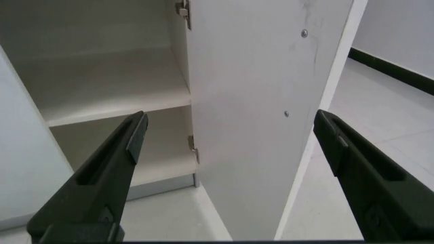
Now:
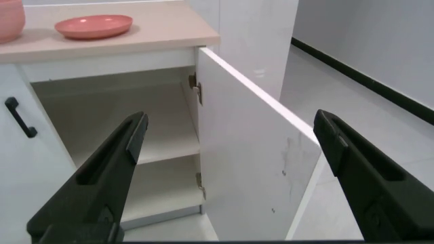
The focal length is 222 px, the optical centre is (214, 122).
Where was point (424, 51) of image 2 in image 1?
[428, 18]
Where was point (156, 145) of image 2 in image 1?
[141, 97]
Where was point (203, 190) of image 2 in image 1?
[196, 152]
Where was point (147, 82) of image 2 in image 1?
[133, 44]
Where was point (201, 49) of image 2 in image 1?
out of view
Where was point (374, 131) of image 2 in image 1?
[378, 105]
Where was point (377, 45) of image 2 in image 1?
[377, 19]
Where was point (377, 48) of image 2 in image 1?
[377, 22]
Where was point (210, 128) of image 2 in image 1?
[202, 58]
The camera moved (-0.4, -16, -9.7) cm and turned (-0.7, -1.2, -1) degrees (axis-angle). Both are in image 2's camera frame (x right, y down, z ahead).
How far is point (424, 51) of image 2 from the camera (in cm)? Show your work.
In image 1: (428, 18)
Lens distortion: small
Without the rotation = (428, 18) rotated by (0.7, 1.2, 1) degrees = (440, 16)
Shift in y = 16 - 51 = -35 px
Pixels from centre = 16 - 122 = -106 px
Depth = (focal length * move down - pixels from centre * move ahead) / shift = (222 * (-16) - (-106) * (-9.7)) / (-35) = (-3552 - 1028.2) / (-35) = -4580.2 / (-35) = 130.9 cm
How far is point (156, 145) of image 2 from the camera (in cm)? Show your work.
In image 1: (141, 97)
Lens distortion: small
Without the rotation = (141, 97) rotated by (0.7, 1.2, 1) degrees = (146, 93)
Shift in y = 93 - 145 = -52 px
Pixels from centre = 93 - 122 = -29 px
Depth = (focal length * move down - pixels from centre * move ahead) / shift = (222 * (-16) - (-29) * (-9.7)) / (-52) = (-3552 - 281.3) / (-52) = -3833.3 / (-52) = 73.7 cm
